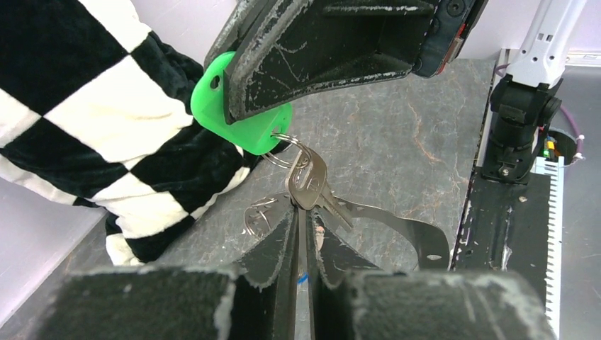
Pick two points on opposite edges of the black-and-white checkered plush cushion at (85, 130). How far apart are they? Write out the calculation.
Actual size ≈ 34.2 cm
Edges: (32, 190), (163, 44)
Size in the image = sqrt((163 - 32)^2 + (190 - 44)^2) = 196 px
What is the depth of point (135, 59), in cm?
48.7
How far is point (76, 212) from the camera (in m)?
0.655
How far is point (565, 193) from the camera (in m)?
0.483
